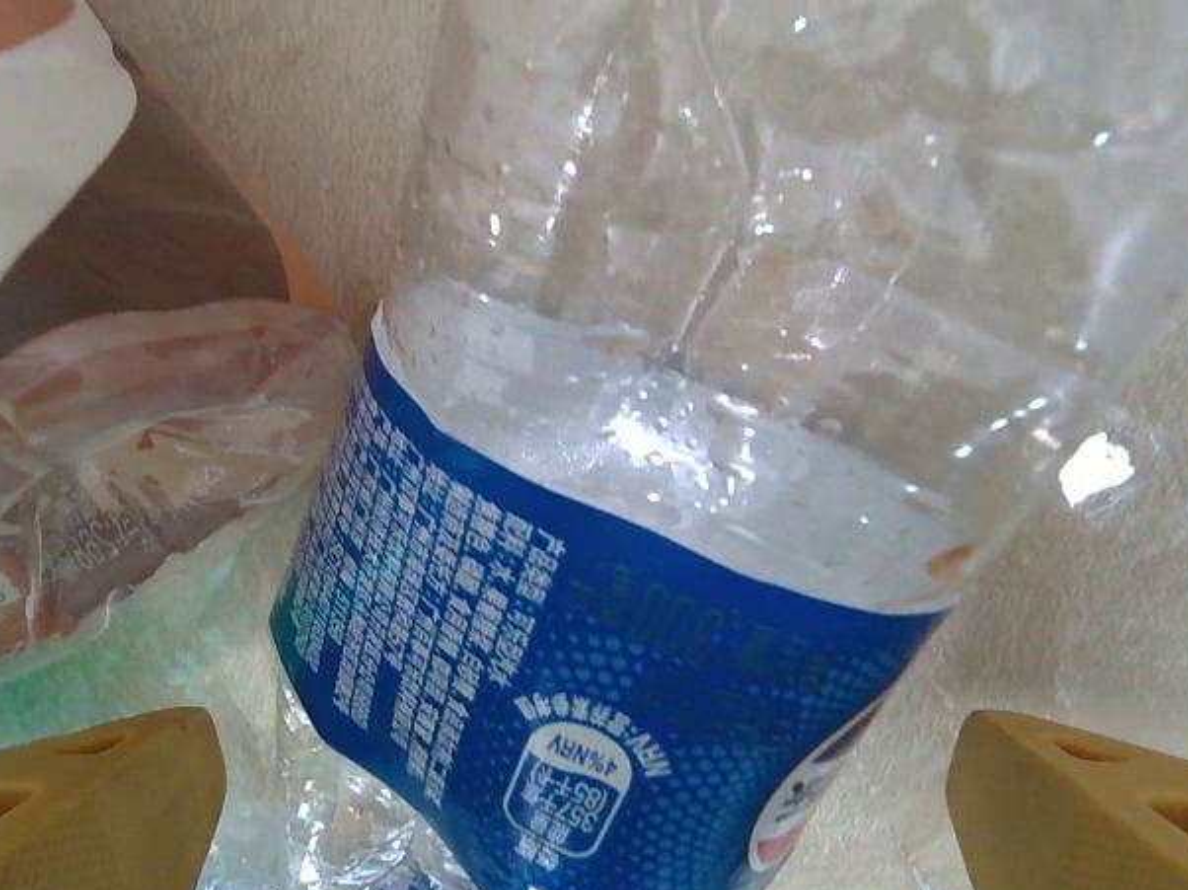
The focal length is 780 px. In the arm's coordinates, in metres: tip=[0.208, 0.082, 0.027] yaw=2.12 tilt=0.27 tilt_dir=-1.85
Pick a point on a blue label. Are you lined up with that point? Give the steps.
Blue label: at (616, 719)
Where the gripper would land: (585, 749)
Offset right in the image ≈ 0.007 m
Offset up in the image ≈ 0.024 m
Image right, in the arm's axes = (cos(yaw), sin(yaw)) = (cos(2.12), sin(2.12)) = (-0.522, 0.853)
Image up, in the arm's axes = (-sin(yaw), cos(yaw)) = (-0.853, -0.522)
Move = offset right × image right + offset up × image up = 0.007 × (-0.522, 0.853) + 0.024 × (-0.853, -0.522) = (-0.024, -0.007) m
New position = tip + move = (0.208, 0.082) + (-0.024, -0.007) = (0.184, 0.075) m
Length of the move = √((-0.024)² + (-0.007)²) = 0.025 m
Lined up (within 0.02 m)? 0.025 ≥ 0.02, so no
